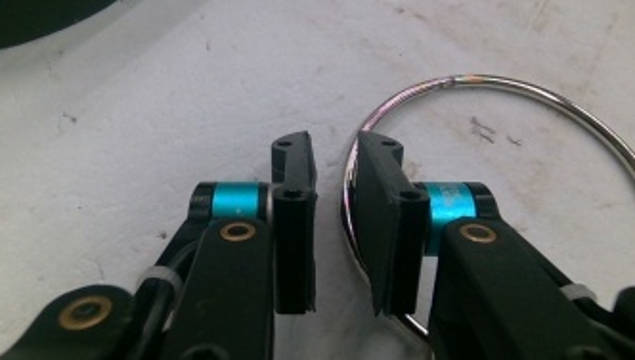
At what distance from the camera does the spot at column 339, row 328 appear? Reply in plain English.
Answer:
Close to 101 mm.
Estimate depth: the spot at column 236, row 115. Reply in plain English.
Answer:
122 mm.
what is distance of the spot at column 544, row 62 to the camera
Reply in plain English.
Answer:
It's about 140 mm away.
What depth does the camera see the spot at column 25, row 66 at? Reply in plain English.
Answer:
Its depth is about 122 mm.
